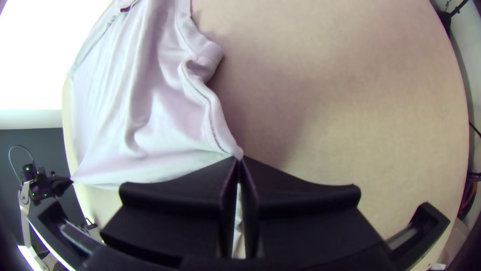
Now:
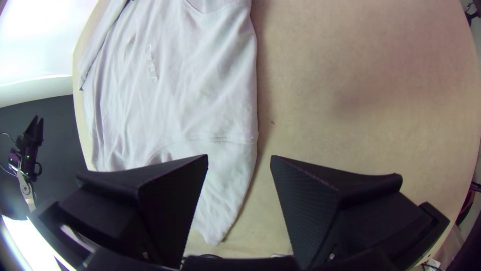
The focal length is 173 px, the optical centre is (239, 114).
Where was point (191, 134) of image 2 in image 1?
hidden
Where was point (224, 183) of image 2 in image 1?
hidden
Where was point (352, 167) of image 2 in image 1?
hidden
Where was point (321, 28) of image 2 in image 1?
[287, 83]
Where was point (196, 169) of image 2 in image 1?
on the gripper
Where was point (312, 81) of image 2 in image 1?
[279, 137]
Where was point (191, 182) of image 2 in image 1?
on the gripper
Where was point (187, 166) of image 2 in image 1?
on the gripper
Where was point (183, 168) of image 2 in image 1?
on the gripper
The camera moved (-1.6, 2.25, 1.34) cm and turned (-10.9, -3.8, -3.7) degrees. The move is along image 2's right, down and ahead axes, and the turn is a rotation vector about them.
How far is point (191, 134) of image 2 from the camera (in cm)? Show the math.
Same point in image 1: hidden, so can't triangulate
Depth ~ 19.5 cm
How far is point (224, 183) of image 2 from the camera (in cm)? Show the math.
Same point in image 1: hidden, so can't triangulate
Depth ~ 18.5 cm
